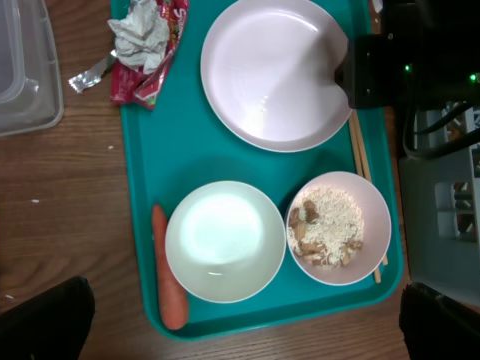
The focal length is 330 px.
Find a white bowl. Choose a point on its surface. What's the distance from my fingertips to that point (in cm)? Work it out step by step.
Where the fingertips would meet: at (244, 296), depth ~ 9.5 cm
White bowl: at (225, 240), depth ~ 36.2 cm
Forward = object depth - fingertip depth = 36.2 - 9.5 = 26.7 cm
Right of the fingertips ~ -2.4 cm
Down from the fingertips ~ 3.2 cm
Total distance = sqrt(forward**2 + right**2 + down**2) = sqrt(26.7**2 + (-2.4)**2 + 3.2**2) = 27.0 cm
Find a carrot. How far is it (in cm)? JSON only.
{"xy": [172, 295], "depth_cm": 32.9}
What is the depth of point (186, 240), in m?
0.347
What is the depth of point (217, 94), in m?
0.368
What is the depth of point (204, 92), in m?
0.371
